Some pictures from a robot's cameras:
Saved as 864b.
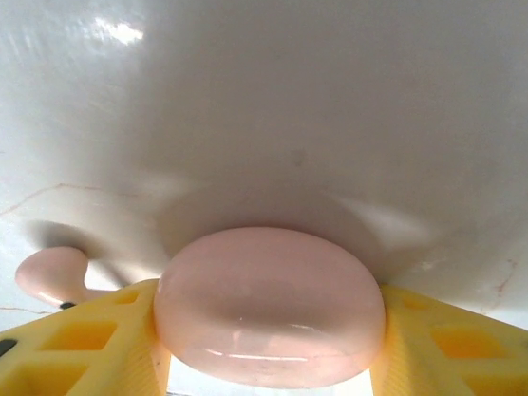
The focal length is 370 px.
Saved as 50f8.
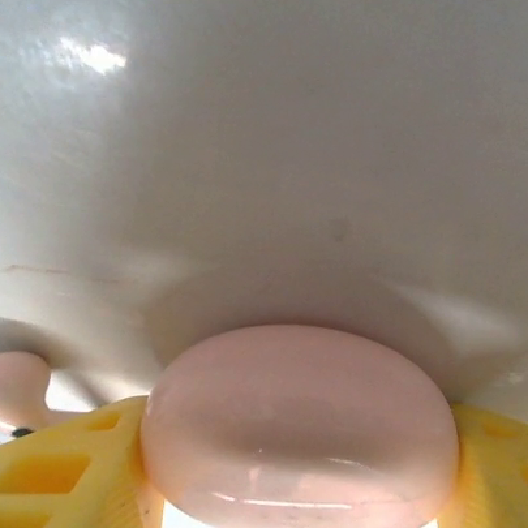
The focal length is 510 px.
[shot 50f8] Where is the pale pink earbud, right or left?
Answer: Left.
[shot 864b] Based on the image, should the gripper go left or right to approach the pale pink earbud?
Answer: Left.
